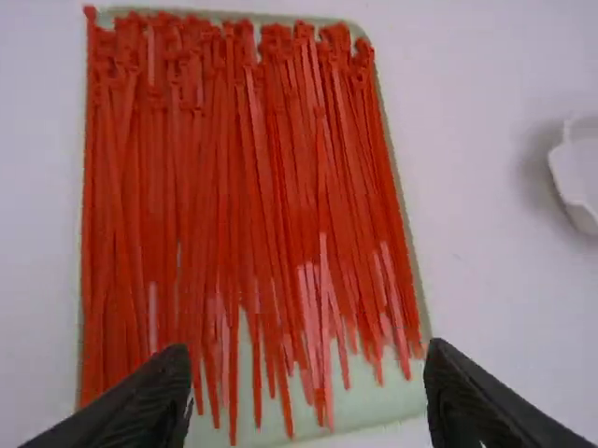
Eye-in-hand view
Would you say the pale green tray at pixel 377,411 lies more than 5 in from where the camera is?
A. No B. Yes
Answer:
B
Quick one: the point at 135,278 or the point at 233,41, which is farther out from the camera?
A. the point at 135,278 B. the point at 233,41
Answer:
B
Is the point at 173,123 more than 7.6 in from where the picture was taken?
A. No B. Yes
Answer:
B
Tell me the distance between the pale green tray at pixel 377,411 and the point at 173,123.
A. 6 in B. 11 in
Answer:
B
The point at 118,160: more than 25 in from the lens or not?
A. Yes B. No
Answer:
B
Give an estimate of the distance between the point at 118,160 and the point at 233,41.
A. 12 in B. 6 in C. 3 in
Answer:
B
